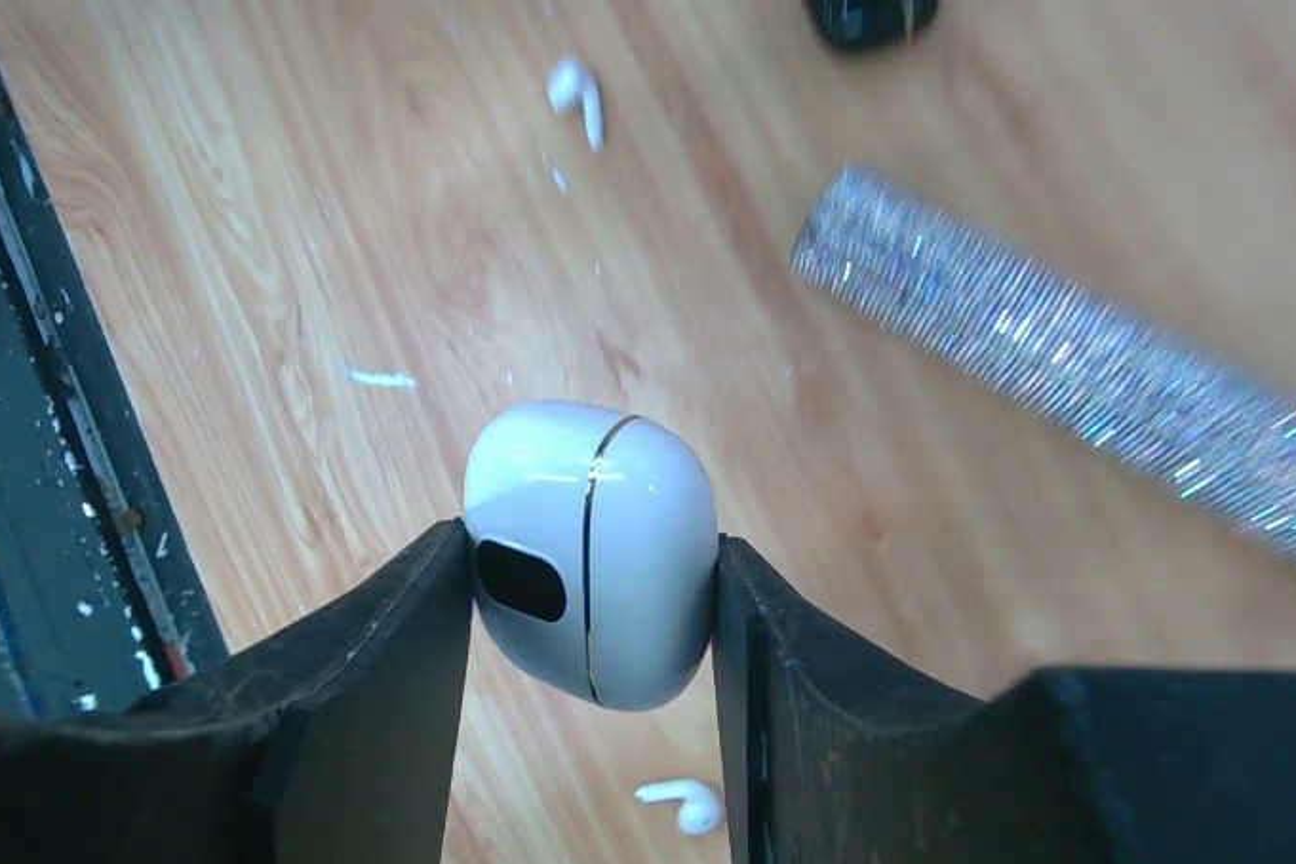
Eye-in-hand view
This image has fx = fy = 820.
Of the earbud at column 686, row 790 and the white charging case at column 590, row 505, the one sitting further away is the earbud.
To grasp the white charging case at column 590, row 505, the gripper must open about 0.038 metres.
